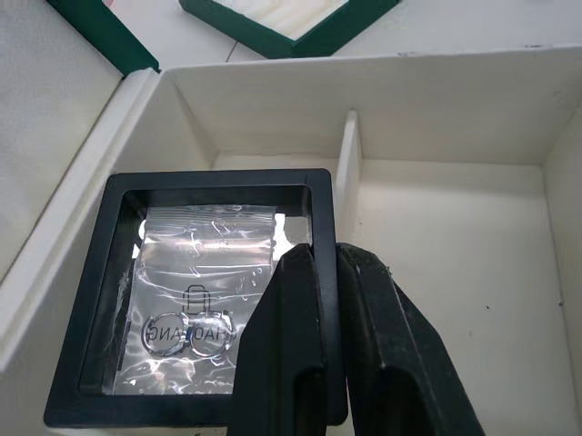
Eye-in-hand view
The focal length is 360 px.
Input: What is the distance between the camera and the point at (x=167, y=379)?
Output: 8.8cm
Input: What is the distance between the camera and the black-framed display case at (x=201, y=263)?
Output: 10.1cm
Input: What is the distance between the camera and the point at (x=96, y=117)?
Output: 14.6cm
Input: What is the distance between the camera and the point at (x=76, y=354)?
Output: 8.6cm
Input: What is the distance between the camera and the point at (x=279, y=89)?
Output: 14.6cm
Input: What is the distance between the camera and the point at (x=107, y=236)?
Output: 9.9cm
